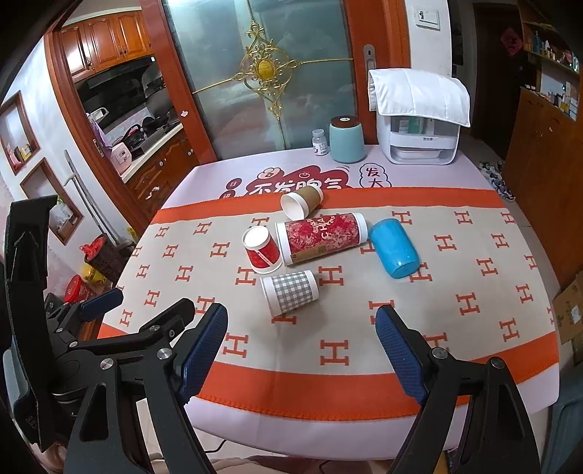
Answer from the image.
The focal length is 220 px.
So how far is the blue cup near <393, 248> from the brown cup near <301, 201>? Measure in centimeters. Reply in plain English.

The blue cup near <393, 248> and the brown cup near <301, 201> are 22.0 centimeters apart.

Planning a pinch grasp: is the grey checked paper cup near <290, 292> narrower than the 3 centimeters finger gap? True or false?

false

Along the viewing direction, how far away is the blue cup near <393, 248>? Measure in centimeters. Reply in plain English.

The z-distance from the camera to the blue cup near <393, 248> is 36.9 centimeters.

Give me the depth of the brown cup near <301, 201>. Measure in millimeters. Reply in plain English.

The camera is separated from the brown cup near <301, 201> by 479 millimeters.

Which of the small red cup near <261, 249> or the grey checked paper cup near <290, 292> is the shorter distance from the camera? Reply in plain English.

Between the small red cup near <261, 249> and the grey checked paper cup near <290, 292>, the one more in the foreground is the grey checked paper cup.

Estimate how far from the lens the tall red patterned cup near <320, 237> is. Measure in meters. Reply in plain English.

The distance from the camera to the tall red patterned cup near <320, 237> is 0.398 meters.

